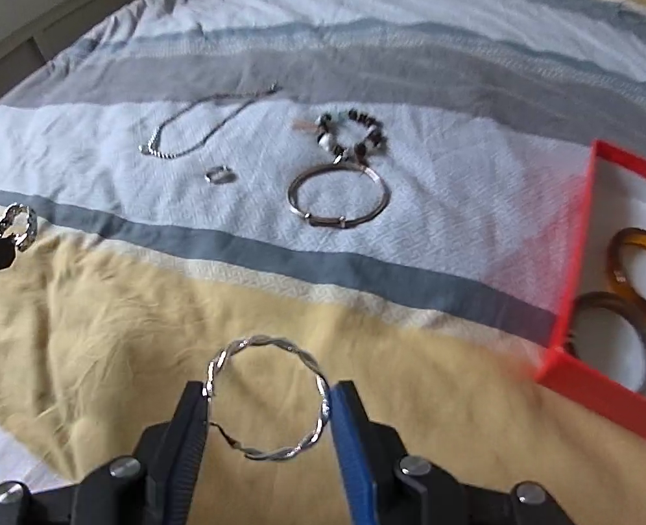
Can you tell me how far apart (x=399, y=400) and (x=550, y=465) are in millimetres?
87

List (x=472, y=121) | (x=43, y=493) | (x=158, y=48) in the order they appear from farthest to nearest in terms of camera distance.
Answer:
(x=158, y=48) > (x=472, y=121) > (x=43, y=493)

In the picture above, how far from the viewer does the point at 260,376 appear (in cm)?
20.0

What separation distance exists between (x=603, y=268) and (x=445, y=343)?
0.442ft

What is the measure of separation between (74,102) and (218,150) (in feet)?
1.104

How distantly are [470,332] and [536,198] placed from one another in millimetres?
130

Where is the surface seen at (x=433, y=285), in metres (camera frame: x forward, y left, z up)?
(0.222, -0.063, -0.013)

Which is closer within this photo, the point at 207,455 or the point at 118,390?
the point at 207,455

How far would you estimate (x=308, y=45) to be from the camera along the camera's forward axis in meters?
0.474

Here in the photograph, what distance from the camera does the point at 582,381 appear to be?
160 millimetres

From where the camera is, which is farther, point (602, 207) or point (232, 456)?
point (602, 207)

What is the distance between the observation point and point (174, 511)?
0.065m

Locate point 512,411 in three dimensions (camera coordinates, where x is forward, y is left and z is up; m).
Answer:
(0.170, -0.095, -0.070)

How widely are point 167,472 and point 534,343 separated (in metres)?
0.196

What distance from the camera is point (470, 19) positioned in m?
0.512

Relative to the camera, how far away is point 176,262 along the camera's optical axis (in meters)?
0.259

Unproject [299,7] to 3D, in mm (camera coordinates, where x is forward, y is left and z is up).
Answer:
(607, 26, 456)

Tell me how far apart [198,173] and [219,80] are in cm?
19.4

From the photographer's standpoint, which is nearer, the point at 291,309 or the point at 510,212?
the point at 291,309

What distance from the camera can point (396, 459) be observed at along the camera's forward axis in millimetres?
82

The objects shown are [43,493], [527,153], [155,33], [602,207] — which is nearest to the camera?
[43,493]

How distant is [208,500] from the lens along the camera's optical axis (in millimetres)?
157

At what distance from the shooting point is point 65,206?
1.031 ft
